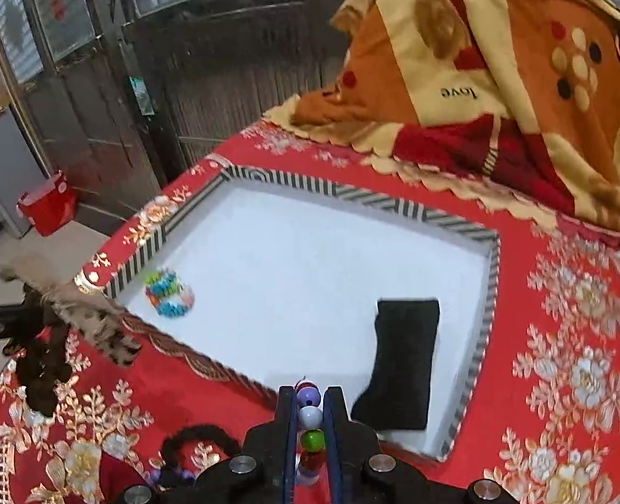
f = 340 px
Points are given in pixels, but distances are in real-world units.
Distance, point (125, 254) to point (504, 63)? Around 60.1cm.
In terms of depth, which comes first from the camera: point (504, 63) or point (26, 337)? Point (26, 337).
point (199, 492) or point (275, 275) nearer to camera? Point (199, 492).
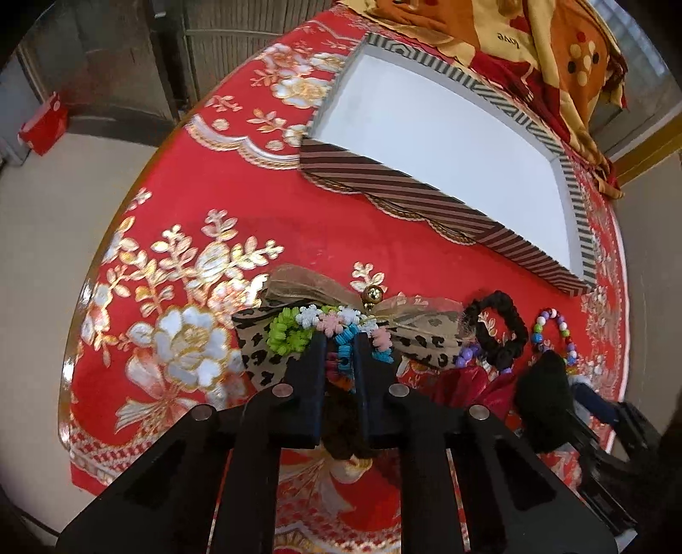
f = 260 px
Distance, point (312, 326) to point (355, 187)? Around 10.4cm.
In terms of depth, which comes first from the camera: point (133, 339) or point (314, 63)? Point (133, 339).
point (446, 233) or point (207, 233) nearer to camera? Point (207, 233).
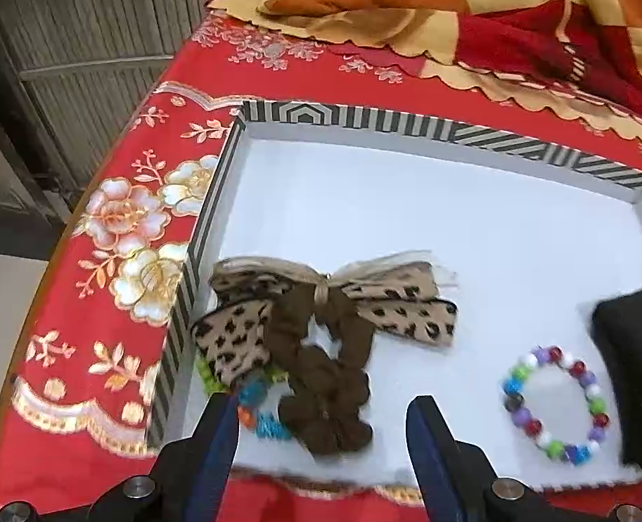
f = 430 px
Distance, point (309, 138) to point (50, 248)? Around 124.7cm.
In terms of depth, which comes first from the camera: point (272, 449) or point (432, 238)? Point (272, 449).
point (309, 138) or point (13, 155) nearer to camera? Point (309, 138).
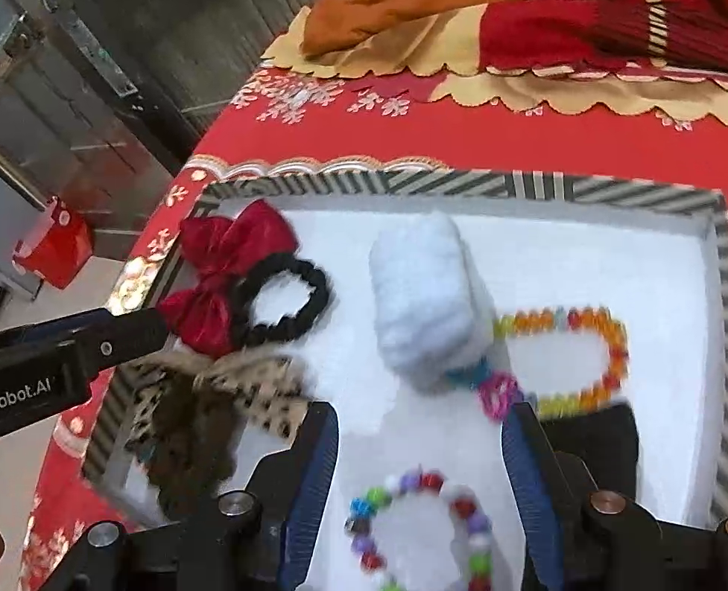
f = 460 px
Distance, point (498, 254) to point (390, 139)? Around 13.6cm.
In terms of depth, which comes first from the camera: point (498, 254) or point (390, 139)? Point (498, 254).
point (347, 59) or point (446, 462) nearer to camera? Point (446, 462).
